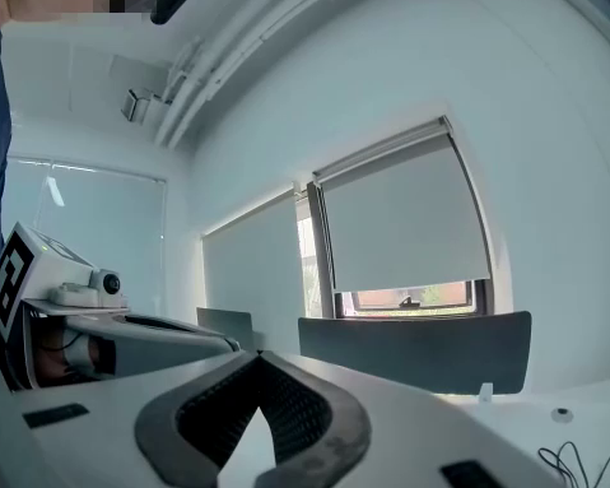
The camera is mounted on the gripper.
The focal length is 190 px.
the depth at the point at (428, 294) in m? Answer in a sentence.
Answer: The z-distance from the camera to the point at (428, 294) is 1.033 m.
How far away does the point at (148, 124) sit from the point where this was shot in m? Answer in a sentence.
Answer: Measured from the camera, the point at (148, 124) is 1.549 m away.
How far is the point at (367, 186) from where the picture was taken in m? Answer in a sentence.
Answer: The camera is separated from the point at (367, 186) by 0.970 m.
